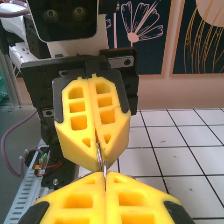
From where this photo was taken, how far away is the spot at pixel (205, 165) in millimetres? Return JSON. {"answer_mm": 467}
The spot at pixel (50, 157) or the spot at pixel (206, 9), farther from camera? Return JSON. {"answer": "spot at pixel (206, 9)"}
the spot at pixel (163, 109) further from lens than the spot at pixel (129, 80)
Return JSON. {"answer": true}
please estimate depth for the spot at pixel (52, 147)
Report lengths in millimetres. Return JSON. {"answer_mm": 408}
Estimate depth: the spot at pixel (120, 133). Report lengths in millimetres. Return JSON. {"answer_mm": 116}
